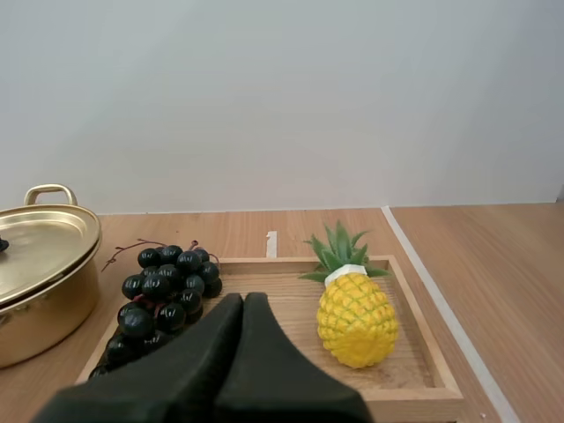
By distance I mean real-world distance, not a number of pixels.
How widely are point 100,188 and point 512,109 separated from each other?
566mm

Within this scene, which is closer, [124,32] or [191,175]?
[124,32]

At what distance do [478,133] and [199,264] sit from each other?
39.4 cm

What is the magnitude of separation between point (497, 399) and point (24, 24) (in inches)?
22.89

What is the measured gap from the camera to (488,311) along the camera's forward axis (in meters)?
0.314

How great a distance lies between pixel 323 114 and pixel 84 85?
29.9cm

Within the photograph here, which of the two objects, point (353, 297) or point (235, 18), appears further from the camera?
point (235, 18)

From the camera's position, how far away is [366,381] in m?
0.248

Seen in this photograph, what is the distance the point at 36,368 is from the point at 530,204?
62.0cm

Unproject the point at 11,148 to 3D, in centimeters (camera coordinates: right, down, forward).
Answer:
(-36.8, -9.0, 45.7)

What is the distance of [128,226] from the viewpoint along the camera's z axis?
476 mm

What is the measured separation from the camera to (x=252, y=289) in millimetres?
339

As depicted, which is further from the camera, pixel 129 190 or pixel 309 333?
pixel 129 190

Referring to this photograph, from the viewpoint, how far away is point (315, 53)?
39.9 centimetres

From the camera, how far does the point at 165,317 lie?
0.827 ft

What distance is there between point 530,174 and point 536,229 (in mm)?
89

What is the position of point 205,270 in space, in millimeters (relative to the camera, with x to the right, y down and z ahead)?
(-70, 50, 307)

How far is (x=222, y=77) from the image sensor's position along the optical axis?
41.2cm

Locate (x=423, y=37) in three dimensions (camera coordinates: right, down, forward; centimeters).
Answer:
(16.0, -20.4, 38.9)

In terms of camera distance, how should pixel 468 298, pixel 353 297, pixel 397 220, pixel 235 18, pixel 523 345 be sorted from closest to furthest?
pixel 353 297, pixel 523 345, pixel 468 298, pixel 235 18, pixel 397 220

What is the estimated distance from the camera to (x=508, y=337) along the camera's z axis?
0.942 ft

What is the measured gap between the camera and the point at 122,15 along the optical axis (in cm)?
37.8

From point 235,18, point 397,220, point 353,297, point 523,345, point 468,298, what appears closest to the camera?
point 353,297
